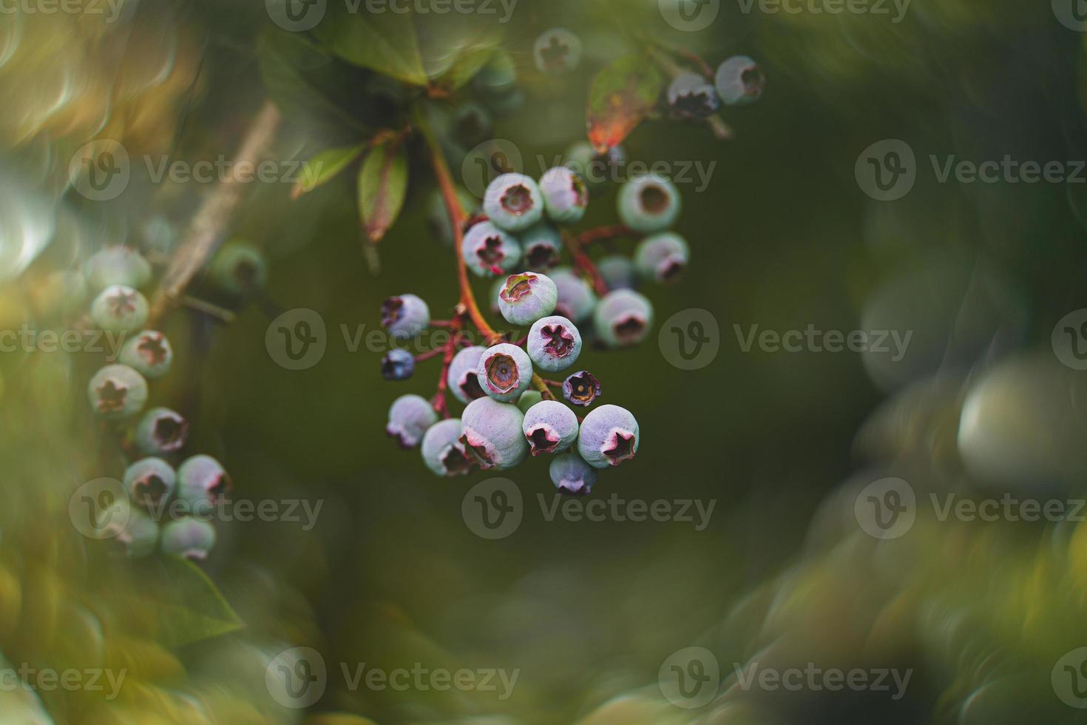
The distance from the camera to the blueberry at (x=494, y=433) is 14.6 centimetres.
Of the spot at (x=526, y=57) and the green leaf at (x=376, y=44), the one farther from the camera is the spot at (x=526, y=57).
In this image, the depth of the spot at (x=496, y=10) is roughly 19.7 centimetres.
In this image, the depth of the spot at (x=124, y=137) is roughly 19.9 centimetres.
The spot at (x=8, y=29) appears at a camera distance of 19.4 centimetres.
